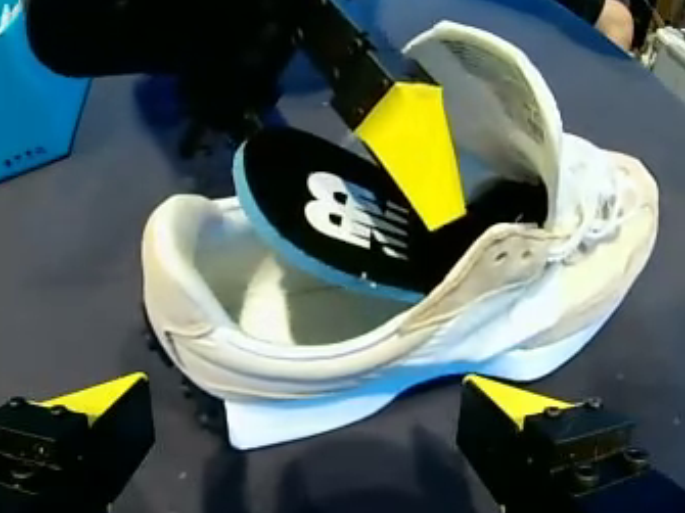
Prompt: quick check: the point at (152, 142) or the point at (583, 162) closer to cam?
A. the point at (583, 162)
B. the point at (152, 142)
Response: A.

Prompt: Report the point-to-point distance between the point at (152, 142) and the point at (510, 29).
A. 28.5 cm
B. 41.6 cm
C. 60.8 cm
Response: B.

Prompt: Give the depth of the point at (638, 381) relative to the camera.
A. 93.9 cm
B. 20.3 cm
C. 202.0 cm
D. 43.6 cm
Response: B.

